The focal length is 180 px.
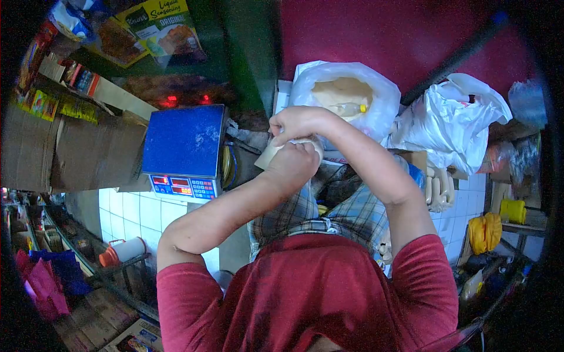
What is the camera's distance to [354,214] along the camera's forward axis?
0.470m

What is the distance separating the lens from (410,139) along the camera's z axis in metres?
0.622

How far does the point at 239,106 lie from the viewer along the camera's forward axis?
2.084 ft

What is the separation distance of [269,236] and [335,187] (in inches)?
17.40

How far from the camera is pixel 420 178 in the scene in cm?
53.1

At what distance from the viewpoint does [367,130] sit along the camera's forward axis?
0.523 meters

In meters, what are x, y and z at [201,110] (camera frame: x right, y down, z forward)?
(-0.235, -0.192, 0.514)

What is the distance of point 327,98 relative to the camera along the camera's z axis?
2.258 ft

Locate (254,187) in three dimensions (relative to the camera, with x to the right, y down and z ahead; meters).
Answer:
(-0.033, 0.025, 0.279)

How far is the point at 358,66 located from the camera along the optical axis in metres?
0.454

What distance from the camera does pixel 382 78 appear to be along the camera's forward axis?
45.8 centimetres

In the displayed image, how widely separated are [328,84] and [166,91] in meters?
0.630

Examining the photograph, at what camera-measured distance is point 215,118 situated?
19.85 inches

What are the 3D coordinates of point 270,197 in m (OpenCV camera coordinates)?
(-0.008, 0.042, 0.276)
